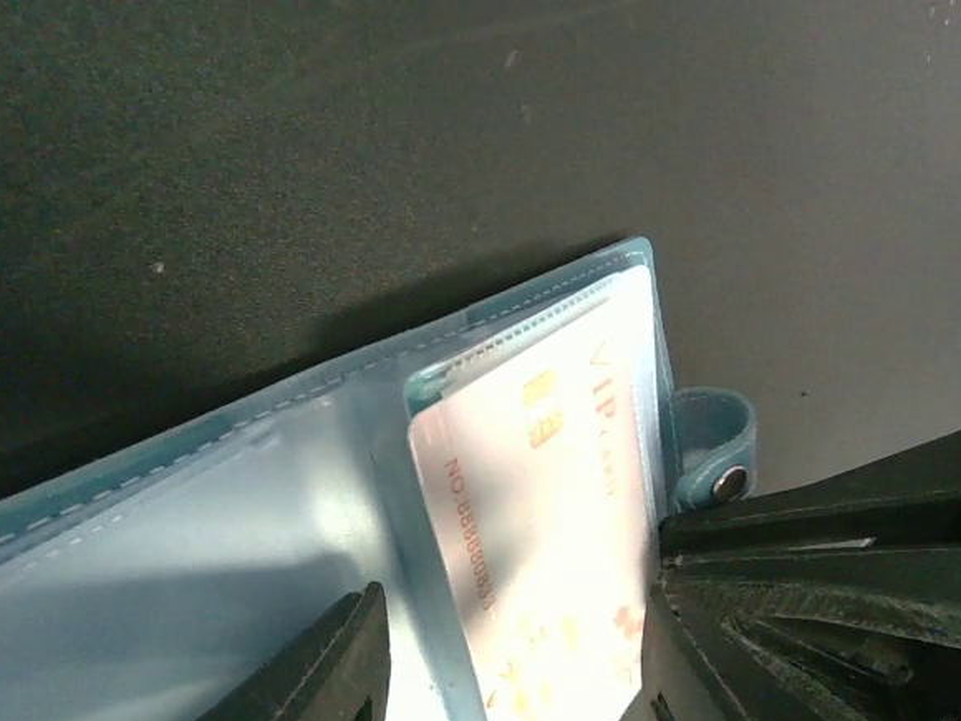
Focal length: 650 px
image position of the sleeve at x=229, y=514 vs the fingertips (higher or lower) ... higher
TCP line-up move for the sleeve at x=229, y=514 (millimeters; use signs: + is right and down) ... [-37, -22]
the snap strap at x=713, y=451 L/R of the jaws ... right
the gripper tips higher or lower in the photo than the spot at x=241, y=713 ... higher
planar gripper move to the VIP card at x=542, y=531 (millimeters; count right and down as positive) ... [4, -4]
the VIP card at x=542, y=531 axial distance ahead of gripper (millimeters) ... 18
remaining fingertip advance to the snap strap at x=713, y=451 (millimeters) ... 56
